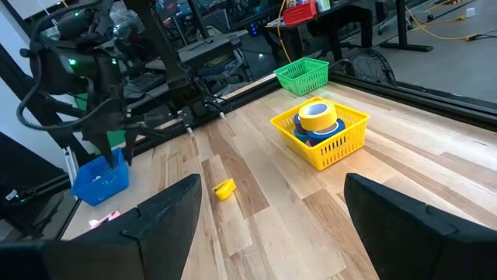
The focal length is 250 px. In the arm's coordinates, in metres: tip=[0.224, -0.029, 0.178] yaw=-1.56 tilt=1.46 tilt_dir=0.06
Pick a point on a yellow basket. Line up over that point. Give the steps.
Yellow basket: at (321, 155)
Going straight down, the gripper lands: below the image
Gap right in the image ≈ 0.041 m
Gap up in the image ≈ 0.242 m
Image right, in the arm's axes = (cos(yaw), sin(yaw)) = (cos(-1.56), sin(-1.56)) = (0.011, -1.000)
Image up, in the arm's axes = (-sin(yaw), cos(yaw)) = (1.000, 0.011)
Move = gap right × image right + gap up × image up = 0.041 × (0.011, -1.000) + 0.242 × (1.000, 0.011) = (0.242, -0.038) m
Goal = tip + move = (0.224, -0.029) + (0.242, -0.038) = (0.466, -0.067) m
Length of the move = √(0.242² + (-0.038)²) = 0.245 m
Lined up before moving (within 0.02 m)? 0.245 ≥ 0.02, so no
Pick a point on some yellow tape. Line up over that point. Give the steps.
Yellow tape: at (316, 112)
Going straight down, the gripper lands: below the image
Gap right in the image ≈ 0.058 m
Gap up in the image ≈ 0.315 m
Image right, in the arm's axes = (cos(yaw), sin(yaw)) = (cos(-1.56), sin(-1.56)) = (0.011, -1.000)
Image up, in the arm's axes = (-sin(yaw), cos(yaw)) = (1.000, 0.011)
Move = gap right × image right + gap up × image up = 0.058 × (0.011, -1.000) + 0.315 × (1.000, 0.011) = (0.316, -0.055) m
Goal = tip + move = (0.224, -0.029) + (0.316, -0.055) = (0.540, -0.084) m
Length of the move = √(0.316² + (-0.055)²) = 0.321 m
Lined up before moving (within 0.02 m)? 0.321 ≥ 0.02, so no
